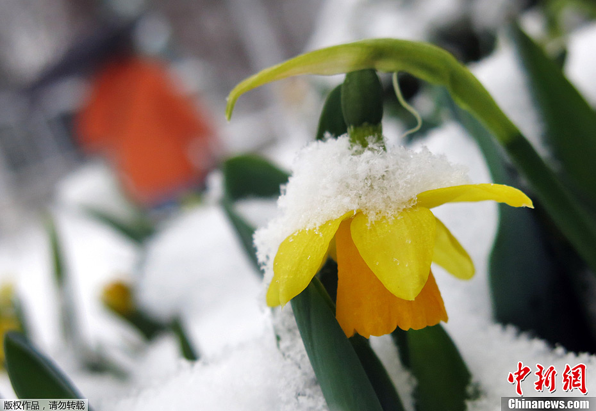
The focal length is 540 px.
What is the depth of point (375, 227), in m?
0.103
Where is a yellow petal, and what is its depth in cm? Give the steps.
Location: (473, 195)
Opposite edges: (417, 195), (526, 195)
Size in pixels = 526 - 417 = 109 px
Actual size ~ 2.1 cm
Distance = focal length * actual size / size in pixels = 540 * 2.1 / 109 = 10.4 cm
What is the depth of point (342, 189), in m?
0.109
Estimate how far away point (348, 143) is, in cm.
11.5
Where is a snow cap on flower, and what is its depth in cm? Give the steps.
Location: (350, 187)
Opposite edges: (256, 232), (445, 157)
Size in pixels = sqrt((445 - 256)**2 + (232 - 157)**2) = 203 px
Actual size ~ 4.1 cm
Distance = focal length * actual size / size in pixels = 540 * 4.1 / 203 = 10.9 cm
